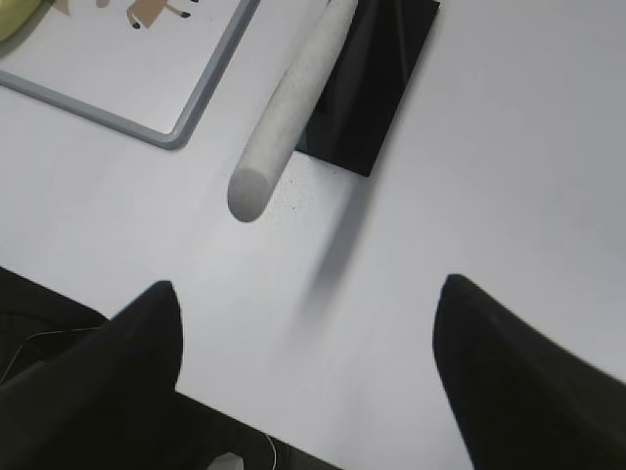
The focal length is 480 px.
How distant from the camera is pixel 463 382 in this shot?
105 mm

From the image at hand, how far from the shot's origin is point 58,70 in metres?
0.366

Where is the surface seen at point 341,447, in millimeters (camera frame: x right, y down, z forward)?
(17, 147, 307)

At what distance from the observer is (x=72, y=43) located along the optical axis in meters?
0.370

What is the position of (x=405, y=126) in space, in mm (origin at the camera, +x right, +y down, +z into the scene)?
(67, -67, 356)

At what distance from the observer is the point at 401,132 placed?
1.166 ft

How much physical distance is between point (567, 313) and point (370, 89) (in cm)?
20.7

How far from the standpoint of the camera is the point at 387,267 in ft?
1.093

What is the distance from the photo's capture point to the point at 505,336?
0.089 m

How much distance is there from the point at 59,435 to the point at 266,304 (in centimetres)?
26.6

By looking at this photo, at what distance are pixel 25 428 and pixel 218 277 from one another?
0.272m

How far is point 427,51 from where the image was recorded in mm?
369

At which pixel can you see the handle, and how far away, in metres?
[289,103], 0.202 metres

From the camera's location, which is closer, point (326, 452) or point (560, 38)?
point (326, 452)

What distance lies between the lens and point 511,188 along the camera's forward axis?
13.55 inches

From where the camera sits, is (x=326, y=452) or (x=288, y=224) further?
(x=288, y=224)

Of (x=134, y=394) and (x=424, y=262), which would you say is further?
(x=424, y=262)

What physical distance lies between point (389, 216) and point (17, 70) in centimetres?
30.2
